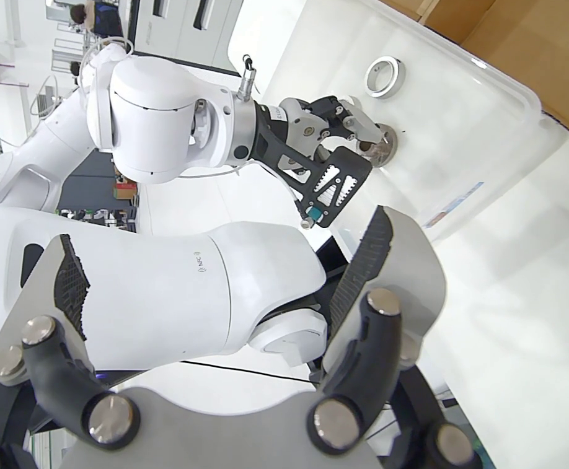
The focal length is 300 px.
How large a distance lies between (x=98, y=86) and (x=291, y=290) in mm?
392

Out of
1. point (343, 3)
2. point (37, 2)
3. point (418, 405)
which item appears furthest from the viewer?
point (37, 2)

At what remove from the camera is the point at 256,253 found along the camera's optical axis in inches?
19.80

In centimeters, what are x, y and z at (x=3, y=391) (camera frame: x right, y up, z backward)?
(-7.0, -4.0, -6.2)

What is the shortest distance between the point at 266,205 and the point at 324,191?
59.31 inches

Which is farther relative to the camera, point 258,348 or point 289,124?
point 258,348

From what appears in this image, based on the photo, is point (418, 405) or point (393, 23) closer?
point (418, 405)

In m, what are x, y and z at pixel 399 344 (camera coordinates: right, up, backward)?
(0.027, -0.027, -0.078)

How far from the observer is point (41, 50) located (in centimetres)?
403.5

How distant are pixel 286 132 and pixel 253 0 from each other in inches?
21.47

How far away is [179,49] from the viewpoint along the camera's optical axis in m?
0.85

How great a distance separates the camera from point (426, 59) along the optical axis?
0.35 metres

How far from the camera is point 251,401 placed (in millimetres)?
1857

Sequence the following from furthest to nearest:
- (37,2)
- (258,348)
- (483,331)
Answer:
(37,2)
(258,348)
(483,331)

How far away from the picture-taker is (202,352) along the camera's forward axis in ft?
1.51

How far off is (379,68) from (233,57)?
1.625 ft

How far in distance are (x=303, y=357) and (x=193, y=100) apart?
535 millimetres

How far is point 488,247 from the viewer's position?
322mm

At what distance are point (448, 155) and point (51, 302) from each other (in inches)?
14.82

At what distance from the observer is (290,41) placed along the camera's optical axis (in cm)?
38.6

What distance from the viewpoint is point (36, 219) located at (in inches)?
13.58

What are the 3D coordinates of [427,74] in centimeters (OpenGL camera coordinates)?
(16.2, 18.2, -35.4)
